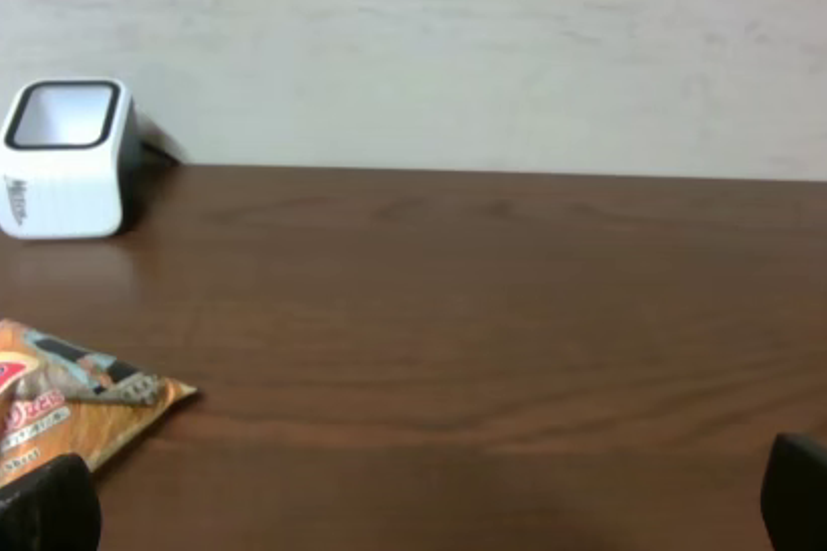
<question>Tell me whether the snack bag located at 9,399 is left or right of the end effector.</question>
<answer>Left</answer>
<question>the depth at the snack bag located at 9,399?</question>
<answer>Around 0.279 m</answer>
